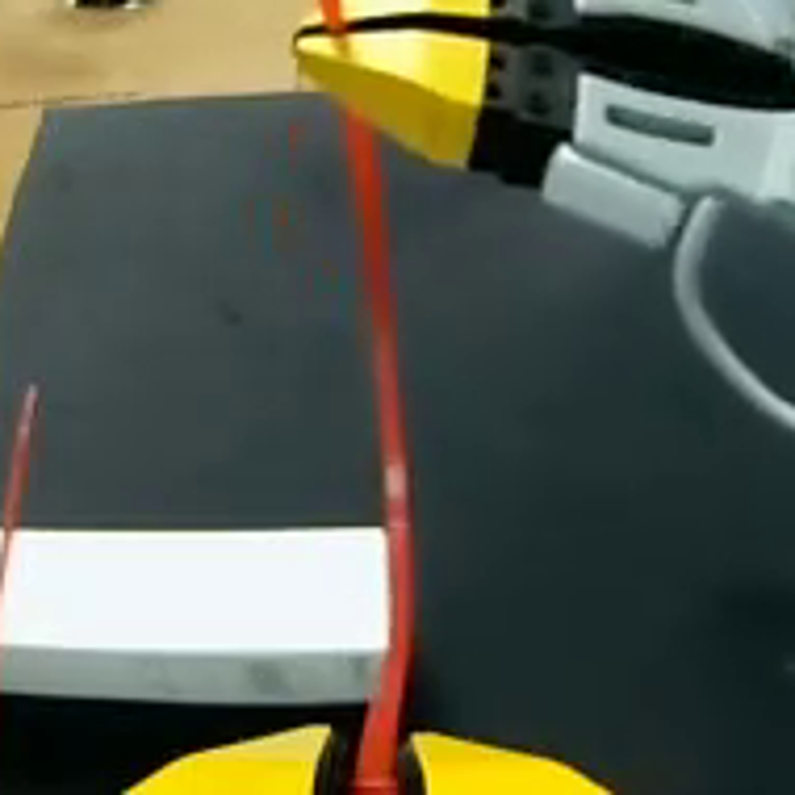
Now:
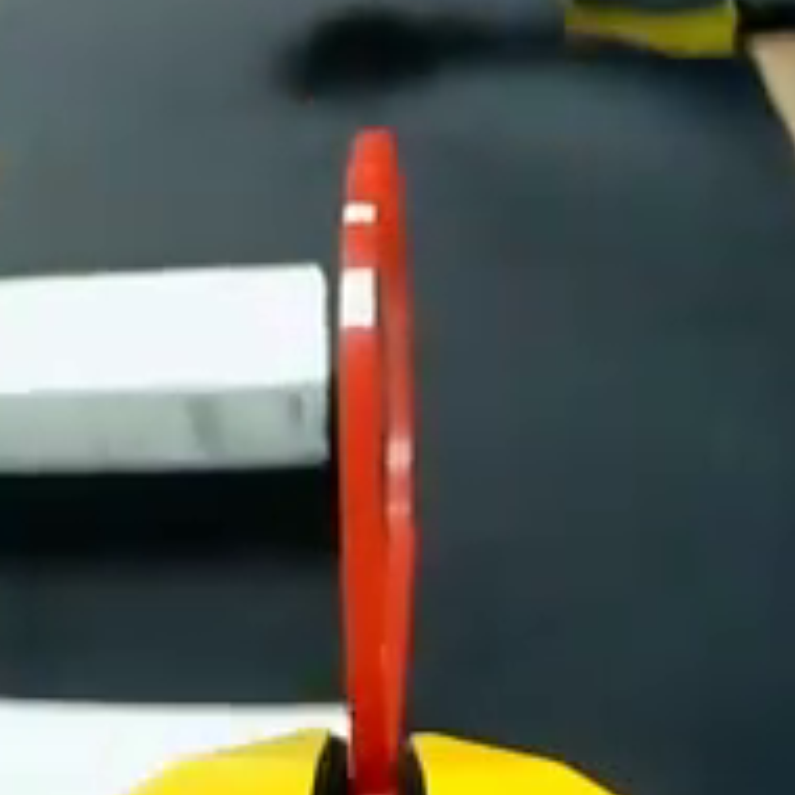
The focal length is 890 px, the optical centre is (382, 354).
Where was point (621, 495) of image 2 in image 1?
[685, 725]
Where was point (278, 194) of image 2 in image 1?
[338, 404]
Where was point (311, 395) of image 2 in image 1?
[377, 660]
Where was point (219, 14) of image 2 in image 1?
[274, 194]
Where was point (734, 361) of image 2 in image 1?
out of view
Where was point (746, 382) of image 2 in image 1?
out of view
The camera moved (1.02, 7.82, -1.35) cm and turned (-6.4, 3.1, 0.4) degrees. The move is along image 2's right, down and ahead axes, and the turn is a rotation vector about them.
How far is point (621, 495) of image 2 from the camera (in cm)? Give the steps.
In image 1: (685, 725)
Lens distortion: too large to triangulate
Depth by eye ≈ 51.0 cm
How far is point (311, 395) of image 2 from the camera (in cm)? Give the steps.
In image 1: (377, 660)
Lens distortion: too large to triangulate
Depth by eye ≈ 42.4 cm
